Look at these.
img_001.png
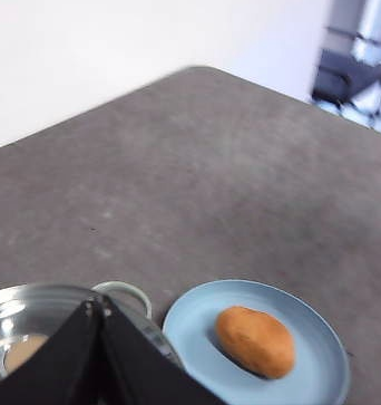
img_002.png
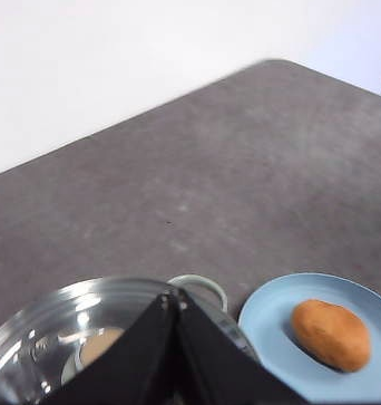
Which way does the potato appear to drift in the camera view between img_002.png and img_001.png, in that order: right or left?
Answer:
left
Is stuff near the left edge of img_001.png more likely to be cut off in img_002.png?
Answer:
no
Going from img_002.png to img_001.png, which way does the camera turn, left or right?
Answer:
right
